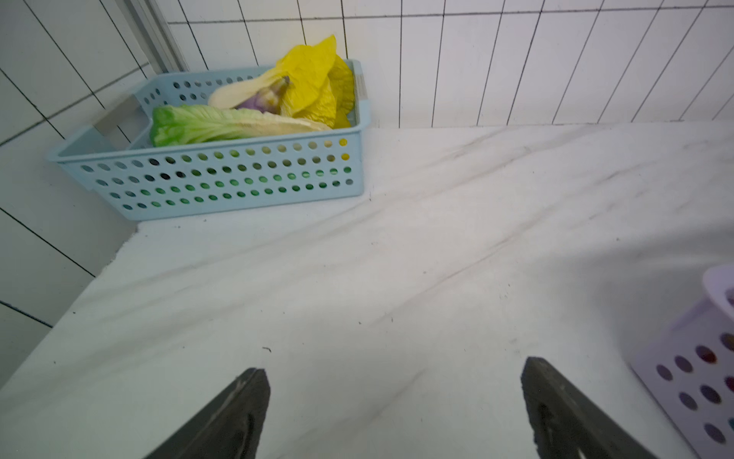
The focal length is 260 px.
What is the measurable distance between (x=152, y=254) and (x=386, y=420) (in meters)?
0.257

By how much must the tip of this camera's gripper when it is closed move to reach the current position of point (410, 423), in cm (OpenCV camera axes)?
(2.1, 6.1, 6.3)

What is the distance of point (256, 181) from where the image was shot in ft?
0.871

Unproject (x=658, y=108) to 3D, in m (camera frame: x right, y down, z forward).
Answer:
(0.459, -0.186, 0.417)

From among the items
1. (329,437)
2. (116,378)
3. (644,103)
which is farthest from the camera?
(644,103)

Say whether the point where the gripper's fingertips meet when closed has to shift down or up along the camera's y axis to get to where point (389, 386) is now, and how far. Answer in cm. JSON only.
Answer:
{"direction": "down", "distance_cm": 4.7}

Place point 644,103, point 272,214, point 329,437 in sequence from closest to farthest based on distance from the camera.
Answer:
point 329,437 → point 272,214 → point 644,103

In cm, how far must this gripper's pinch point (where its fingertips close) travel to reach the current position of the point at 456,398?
10.1

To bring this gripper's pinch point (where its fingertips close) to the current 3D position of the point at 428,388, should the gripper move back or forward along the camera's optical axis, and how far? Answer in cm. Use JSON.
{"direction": "forward", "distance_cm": 7.5}

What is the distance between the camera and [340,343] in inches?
7.48

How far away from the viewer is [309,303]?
0.695 feet

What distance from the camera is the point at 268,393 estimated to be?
98mm

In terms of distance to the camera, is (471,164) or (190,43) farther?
(190,43)

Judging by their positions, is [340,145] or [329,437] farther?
[340,145]

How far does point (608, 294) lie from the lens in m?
0.211

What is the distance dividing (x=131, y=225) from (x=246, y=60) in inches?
10.36

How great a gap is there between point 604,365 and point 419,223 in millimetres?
172

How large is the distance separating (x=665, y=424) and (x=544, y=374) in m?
0.159

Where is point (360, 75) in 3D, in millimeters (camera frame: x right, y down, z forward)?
(-20, -190, 337)

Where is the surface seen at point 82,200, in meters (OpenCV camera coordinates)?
(-0.278, -0.026, 0.242)

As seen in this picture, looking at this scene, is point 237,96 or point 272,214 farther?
point 237,96

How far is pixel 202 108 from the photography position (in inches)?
10.38

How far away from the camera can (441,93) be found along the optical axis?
39.1cm

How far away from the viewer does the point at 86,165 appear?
0.759 ft

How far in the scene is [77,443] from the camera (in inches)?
6.16

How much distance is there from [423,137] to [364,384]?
12.77 inches

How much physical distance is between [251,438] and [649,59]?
0.601 metres
